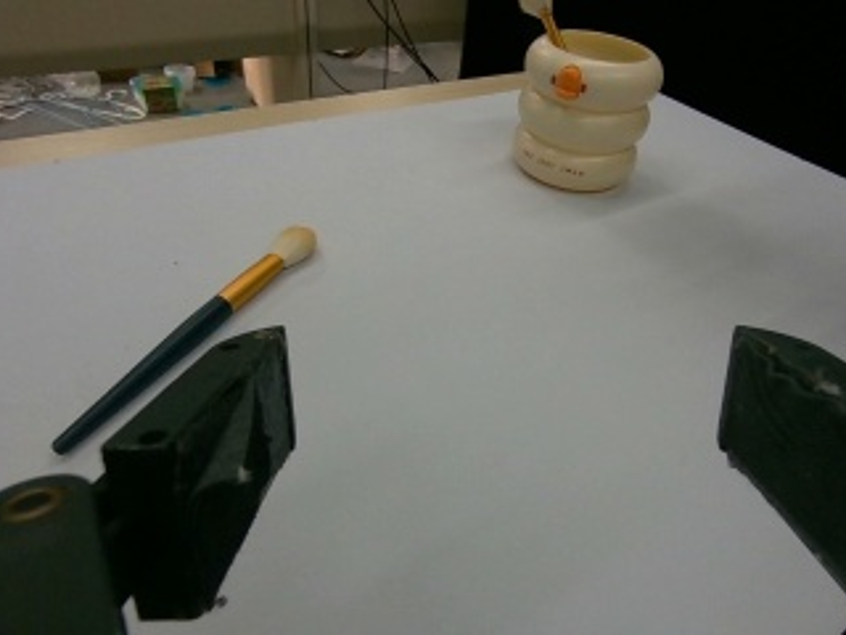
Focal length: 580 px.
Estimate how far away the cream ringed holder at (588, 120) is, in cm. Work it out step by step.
True size ≈ 9.5 cm
Edge pixels: (521, 95), (650, 99)
Size in pixels = sqrt((650 - 521)^2 + (99 - 95)^2) = 129 px
Depth = focal length * true size / size in pixels = 580 * 9.5 / 129 = 42.7 cm
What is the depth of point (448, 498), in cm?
23.8
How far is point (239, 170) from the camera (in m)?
0.427
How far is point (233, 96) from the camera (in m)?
2.144
